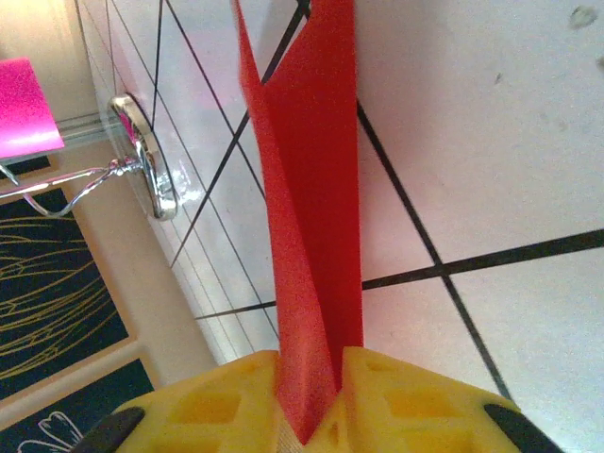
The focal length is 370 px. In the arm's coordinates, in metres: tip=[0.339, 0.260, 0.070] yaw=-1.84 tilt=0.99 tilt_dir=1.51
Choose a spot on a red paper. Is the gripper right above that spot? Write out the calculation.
Red paper: at (303, 113)
Spot straight below the gripper: (455, 277)
Gap right in the picture ≈ -0.072 m
Gap up in the picture ≈ 0.035 m
Picture right, in the arm's axes = (cos(yaw), sin(yaw)) = (cos(-1.84), sin(-1.84)) = (-0.266, -0.964)
Picture up, in the arm's axes = (-sin(yaw), cos(yaw)) = (0.964, -0.266)
Move = gap right × picture right + gap up × picture up = -0.072 × (-0.266, -0.964) + 0.035 × (0.964, -0.266) = (0.053, 0.060) m
Goal = tip + move = (0.339, 0.260) + (0.053, 0.060) = (0.392, 0.320) m
Length of the move = √(0.053² + 0.060²) = 0.080 m
Lined up (within 0.02 m)? 0.080 ≥ 0.02, so no
